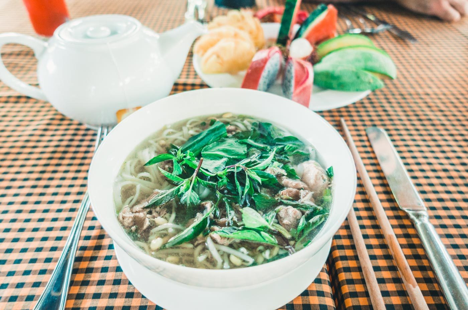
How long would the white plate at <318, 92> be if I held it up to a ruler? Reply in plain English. Around 187 millimeters, longest side.
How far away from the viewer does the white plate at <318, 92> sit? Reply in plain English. I'd say 393 millimeters.
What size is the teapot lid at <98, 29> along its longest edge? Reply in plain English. Best guess, 80 millimeters.
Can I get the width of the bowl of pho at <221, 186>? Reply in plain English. Probably around 196 millimeters.
